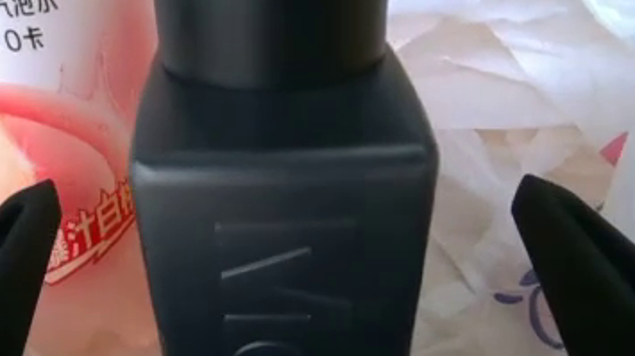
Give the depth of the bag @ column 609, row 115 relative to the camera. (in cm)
20.4
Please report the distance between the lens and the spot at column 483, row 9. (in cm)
23.6
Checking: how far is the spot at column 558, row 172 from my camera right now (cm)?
21.2
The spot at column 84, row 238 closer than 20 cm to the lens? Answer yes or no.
yes
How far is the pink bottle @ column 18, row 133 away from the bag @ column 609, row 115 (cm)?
18.0
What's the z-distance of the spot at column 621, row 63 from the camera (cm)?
20.5
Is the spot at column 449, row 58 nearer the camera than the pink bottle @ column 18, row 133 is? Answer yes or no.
no
